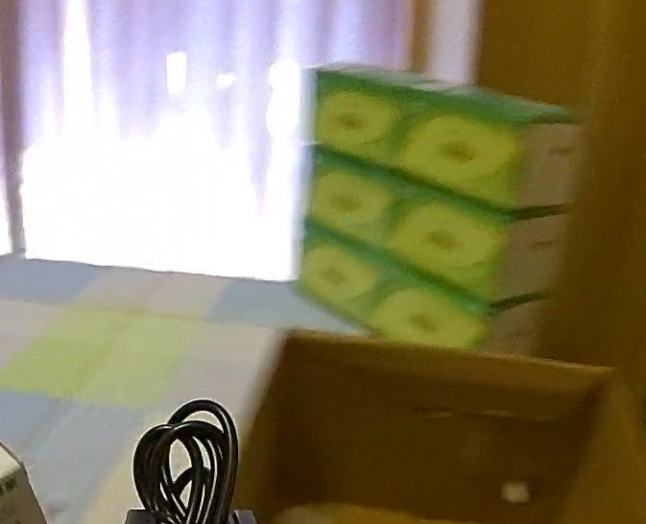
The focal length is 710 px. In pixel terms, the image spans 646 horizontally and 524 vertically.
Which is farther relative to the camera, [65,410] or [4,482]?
[65,410]

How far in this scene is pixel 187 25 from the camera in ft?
5.055

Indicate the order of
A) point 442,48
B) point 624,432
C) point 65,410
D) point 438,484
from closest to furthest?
point 624,432 → point 438,484 → point 65,410 → point 442,48

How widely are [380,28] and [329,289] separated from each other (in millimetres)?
930

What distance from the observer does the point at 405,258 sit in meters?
0.667

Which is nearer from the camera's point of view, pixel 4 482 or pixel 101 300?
pixel 4 482

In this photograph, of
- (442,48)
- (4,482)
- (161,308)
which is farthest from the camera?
(442,48)

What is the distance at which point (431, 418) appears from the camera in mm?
441

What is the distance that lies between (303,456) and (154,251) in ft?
4.376

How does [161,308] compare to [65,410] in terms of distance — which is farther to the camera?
[161,308]

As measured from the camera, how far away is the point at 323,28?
1520 millimetres

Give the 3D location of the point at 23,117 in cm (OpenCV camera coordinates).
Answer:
(-68.5, -35.5, 156.2)

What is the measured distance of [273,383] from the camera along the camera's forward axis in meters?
0.406

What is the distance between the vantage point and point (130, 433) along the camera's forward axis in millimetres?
528

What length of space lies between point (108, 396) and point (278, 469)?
19.3 cm

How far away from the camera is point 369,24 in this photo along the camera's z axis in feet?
4.939

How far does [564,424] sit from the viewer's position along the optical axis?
17.09 inches

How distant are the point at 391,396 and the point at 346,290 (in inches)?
11.79

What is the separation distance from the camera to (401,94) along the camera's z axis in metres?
0.637

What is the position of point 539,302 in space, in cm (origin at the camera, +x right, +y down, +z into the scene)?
(20.3, 3.3, 65.1)

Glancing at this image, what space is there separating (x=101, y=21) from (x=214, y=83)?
0.974 ft

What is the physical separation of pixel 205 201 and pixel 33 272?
911mm

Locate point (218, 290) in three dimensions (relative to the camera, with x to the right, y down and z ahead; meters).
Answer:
(-0.115, 0.031, 0.786)
